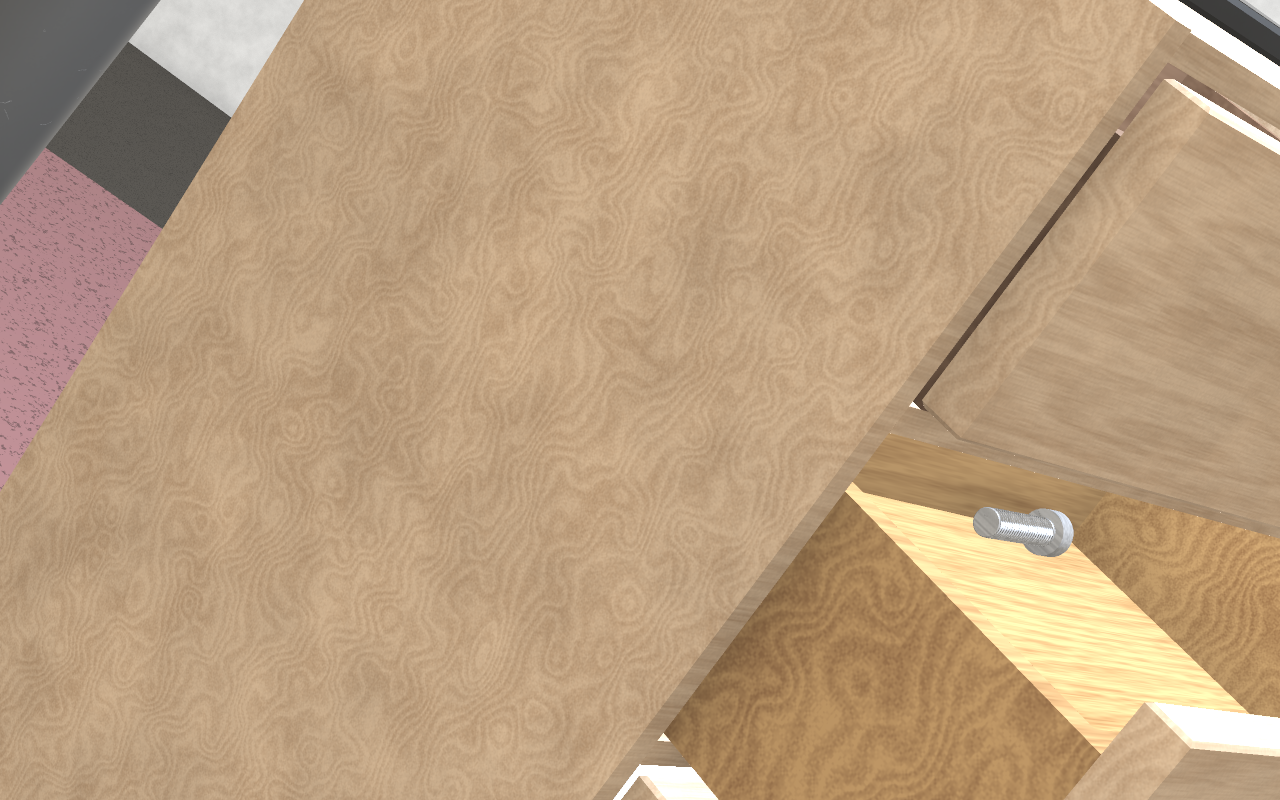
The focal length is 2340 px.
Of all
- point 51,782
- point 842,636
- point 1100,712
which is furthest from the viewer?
point 1100,712

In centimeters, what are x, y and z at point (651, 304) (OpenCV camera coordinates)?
(0.2, -2.0, 49.1)

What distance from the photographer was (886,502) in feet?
2.353

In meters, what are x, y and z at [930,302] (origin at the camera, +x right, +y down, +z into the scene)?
(0.056, -0.019, 0.448)

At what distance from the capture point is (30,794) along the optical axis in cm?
59.2

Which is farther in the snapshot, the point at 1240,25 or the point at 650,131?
the point at 1240,25

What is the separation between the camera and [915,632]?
45.3 centimetres

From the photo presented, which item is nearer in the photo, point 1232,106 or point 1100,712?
point 1100,712

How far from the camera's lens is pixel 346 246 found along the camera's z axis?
1.810ft

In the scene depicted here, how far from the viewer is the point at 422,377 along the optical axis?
1.737 feet

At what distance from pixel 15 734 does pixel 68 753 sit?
2.2 cm

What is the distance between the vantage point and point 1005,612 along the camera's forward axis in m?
0.695

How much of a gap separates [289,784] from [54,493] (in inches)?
4.67

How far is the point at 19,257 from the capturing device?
1200 mm

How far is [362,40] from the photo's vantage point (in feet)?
1.836

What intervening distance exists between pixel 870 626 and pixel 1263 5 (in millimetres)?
3796

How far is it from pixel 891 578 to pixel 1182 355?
3.17 inches

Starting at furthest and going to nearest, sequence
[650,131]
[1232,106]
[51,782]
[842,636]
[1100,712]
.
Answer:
[1232,106], [1100,712], [51,782], [650,131], [842,636]

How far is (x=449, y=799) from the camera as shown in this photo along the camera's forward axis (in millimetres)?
505

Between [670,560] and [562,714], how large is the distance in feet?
0.136

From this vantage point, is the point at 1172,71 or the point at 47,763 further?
the point at 1172,71

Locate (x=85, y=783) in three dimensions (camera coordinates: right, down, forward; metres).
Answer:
(-0.138, 0.095, 0.580)

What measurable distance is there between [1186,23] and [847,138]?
70mm
